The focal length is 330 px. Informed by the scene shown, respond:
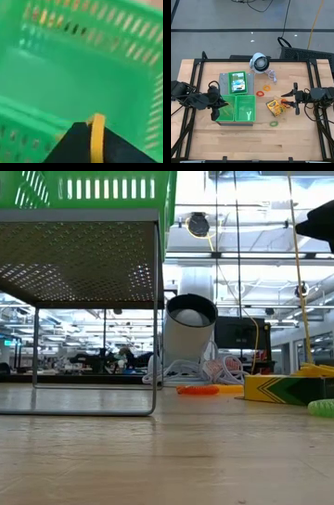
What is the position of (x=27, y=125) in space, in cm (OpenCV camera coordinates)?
(-2.9, 2.4, 17.7)

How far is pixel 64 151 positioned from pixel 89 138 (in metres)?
0.012

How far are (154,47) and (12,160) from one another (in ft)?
0.459

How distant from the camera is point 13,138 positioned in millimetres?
193

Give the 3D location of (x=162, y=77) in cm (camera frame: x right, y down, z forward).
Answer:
(6.5, -0.3, 27.5)

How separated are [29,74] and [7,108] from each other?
9.0 cm

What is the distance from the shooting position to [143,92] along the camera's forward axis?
284mm

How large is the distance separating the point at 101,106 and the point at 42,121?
0.098 metres

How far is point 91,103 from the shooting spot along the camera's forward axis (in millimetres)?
270

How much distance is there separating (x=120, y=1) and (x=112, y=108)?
85 mm

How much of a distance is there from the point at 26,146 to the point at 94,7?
11.8 centimetres

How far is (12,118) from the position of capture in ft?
0.579

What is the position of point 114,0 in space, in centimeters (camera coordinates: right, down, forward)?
(2.4, -6.0, 24.5)

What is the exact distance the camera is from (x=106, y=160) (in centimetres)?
8.1

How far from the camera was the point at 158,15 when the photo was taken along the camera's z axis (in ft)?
0.813

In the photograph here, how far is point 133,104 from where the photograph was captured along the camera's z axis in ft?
0.914

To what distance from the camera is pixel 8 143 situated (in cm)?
19.8

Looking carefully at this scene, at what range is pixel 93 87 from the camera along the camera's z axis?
0.902 feet
